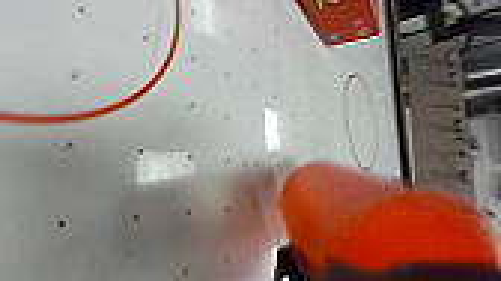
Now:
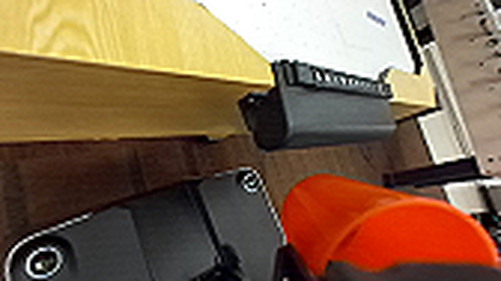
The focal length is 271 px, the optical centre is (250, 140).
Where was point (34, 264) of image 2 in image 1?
out of view
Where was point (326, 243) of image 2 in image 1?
moved
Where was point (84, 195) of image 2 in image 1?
out of view
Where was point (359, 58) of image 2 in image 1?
out of view
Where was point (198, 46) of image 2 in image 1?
out of view
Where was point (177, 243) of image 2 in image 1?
out of view
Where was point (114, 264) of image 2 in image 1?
out of view
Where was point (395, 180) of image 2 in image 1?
hidden
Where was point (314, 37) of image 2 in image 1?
out of view
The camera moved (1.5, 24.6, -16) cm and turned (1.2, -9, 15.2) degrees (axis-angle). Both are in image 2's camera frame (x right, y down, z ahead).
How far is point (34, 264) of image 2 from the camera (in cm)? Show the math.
In image 1: out of view, so can't triangulate
Depth ≈ 48.8 cm
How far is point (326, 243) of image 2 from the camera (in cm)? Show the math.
In image 1: it moved, so can't triangulate
Depth ≈ 13.6 cm
